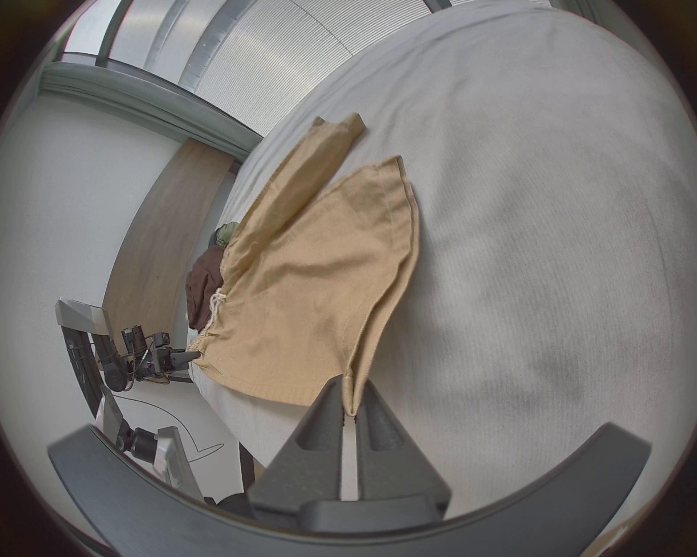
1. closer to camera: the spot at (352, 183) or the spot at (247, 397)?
spot at (352, 183)
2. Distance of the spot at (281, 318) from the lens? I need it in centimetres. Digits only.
21.6
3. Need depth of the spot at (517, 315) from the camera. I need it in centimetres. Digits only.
8.5
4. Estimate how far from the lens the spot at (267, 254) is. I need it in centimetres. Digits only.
30.3
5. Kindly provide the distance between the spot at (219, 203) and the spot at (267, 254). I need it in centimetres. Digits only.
108.9
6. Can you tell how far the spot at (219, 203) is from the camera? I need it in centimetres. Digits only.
101.6
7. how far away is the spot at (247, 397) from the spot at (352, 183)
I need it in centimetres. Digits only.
34.0
